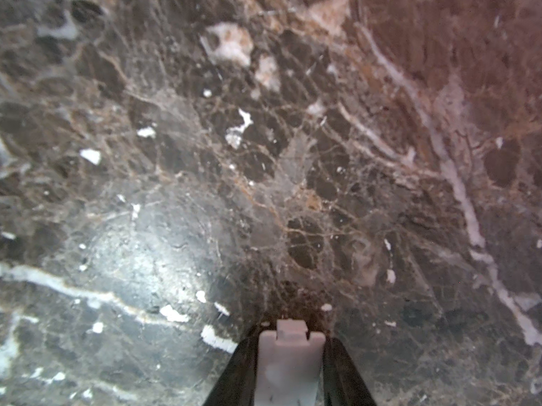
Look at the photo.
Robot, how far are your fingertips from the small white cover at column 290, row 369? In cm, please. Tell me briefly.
Measured from the fingertips, the small white cover at column 290, row 369 is 0.6 centimetres away.

